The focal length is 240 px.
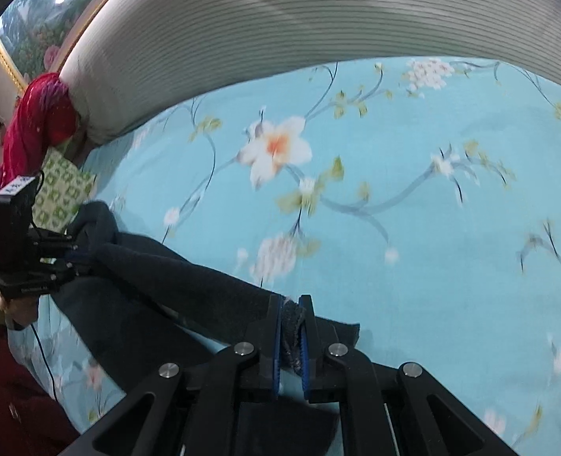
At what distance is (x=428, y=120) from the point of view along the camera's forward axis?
8.25 inches

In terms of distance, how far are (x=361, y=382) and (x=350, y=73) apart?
1.117ft

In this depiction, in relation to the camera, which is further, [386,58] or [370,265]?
[386,58]

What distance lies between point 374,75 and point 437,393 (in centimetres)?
33.5

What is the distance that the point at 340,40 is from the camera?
0.256 metres

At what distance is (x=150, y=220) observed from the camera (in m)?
0.330

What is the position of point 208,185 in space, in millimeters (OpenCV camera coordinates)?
(-96, -58, 313)

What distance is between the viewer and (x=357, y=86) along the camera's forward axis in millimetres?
263

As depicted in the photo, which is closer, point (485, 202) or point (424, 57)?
point (485, 202)

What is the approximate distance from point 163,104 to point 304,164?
1.155 feet

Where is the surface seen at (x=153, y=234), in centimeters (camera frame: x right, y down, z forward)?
(-18.2, 0.7, 31.4)

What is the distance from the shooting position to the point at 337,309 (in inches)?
7.40

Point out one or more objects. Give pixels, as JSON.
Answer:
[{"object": "headboard", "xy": [330, 27]}, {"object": "pillow", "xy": [60, 193]}]

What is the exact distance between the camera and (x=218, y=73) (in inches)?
13.25

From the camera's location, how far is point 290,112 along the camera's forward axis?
0.973ft

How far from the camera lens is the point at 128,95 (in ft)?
1.294

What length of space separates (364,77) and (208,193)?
10.20 inches

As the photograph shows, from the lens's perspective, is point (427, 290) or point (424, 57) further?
point (424, 57)
